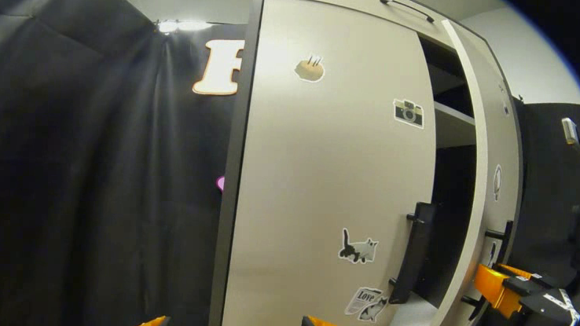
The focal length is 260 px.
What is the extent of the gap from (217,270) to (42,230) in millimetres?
544

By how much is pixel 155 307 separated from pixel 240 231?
0.894m

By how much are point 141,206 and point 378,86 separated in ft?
2.831

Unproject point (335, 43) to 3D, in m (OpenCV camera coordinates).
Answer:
(0.070, -0.188, 0.308)

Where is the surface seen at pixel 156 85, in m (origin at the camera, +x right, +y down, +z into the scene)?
(-0.509, -0.387, 0.880)

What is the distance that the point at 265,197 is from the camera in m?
0.270

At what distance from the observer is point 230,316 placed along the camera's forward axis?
0.827ft

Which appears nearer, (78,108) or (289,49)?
(289,49)

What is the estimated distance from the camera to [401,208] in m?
0.295

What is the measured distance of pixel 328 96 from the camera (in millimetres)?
295

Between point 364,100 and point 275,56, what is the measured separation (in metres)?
0.124

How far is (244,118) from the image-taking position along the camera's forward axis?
0.272 m

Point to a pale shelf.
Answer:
(453,114)

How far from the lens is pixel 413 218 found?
0.262 m

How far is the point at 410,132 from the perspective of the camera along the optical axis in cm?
30.8

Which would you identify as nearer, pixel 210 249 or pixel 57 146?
pixel 57 146

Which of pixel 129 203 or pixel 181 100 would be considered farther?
pixel 181 100

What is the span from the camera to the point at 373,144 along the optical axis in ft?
0.974
